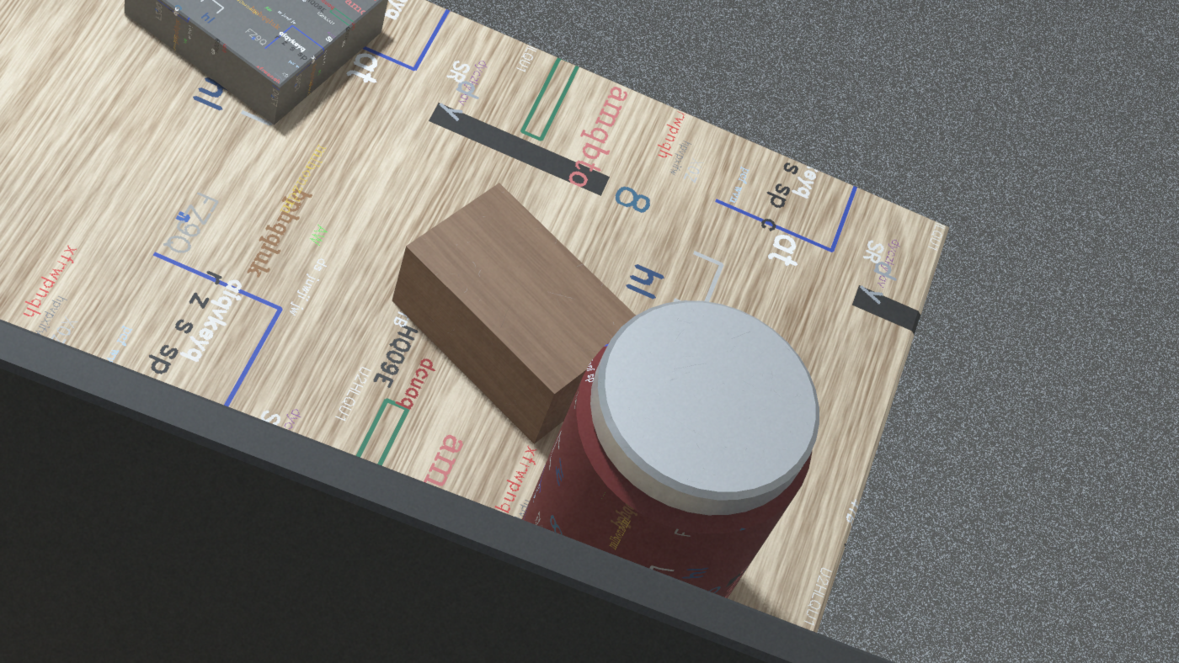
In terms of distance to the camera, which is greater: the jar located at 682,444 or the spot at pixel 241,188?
spot at pixel 241,188
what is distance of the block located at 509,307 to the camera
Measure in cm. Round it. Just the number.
81
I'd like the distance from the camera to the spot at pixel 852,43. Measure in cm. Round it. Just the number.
218
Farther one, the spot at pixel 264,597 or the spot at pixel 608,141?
spot at pixel 608,141
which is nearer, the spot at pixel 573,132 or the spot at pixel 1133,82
spot at pixel 573,132
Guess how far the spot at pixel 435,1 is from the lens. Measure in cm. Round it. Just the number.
208
